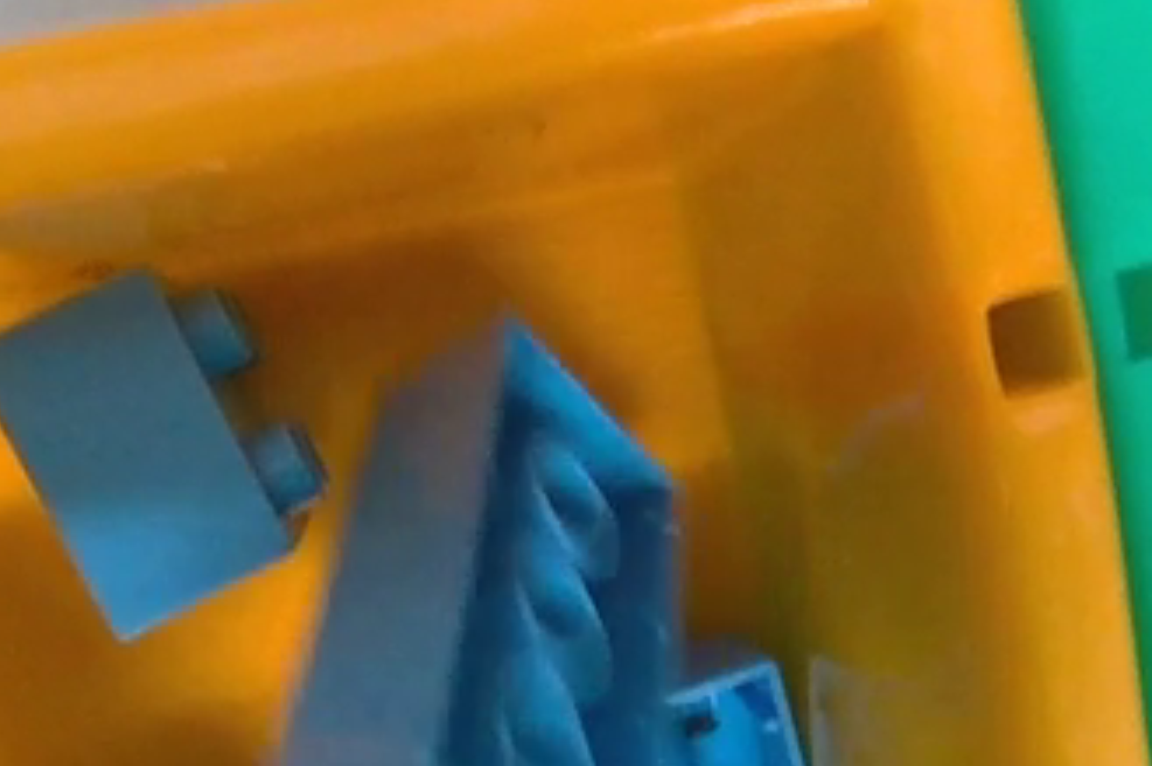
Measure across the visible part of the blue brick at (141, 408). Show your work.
Physical size ≈ 3.1 cm
Endpoints: (81, 296), (233, 580)
Size in pixels = √((233 − 81)² + (580 − 296)²) = 322 px
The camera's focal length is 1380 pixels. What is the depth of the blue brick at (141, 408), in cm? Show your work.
Depth = focal length × physical size ÷ size in pixels = 1380 × 3.1 ÷ 322 = 13.3 cm
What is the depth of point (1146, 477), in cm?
10.1
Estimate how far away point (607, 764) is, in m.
0.129
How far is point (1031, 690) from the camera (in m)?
0.104
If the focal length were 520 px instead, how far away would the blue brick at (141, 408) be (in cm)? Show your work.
Depth = focal length × physical size ÷ size in pixels = 520 × 3.1 ÷ 322 = 5.0 cm
